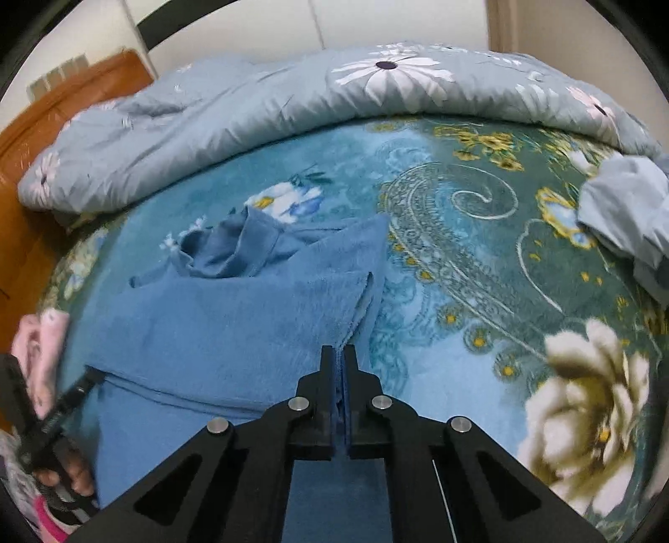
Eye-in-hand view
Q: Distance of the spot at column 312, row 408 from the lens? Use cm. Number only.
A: 7.9
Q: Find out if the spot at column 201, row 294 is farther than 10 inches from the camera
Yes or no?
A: No.
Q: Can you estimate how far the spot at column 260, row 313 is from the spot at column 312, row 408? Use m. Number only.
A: 0.105
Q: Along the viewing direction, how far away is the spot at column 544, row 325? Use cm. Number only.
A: 13.5
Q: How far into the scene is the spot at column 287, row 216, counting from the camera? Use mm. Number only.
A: 255
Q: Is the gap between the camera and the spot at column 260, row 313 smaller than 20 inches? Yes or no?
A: Yes.
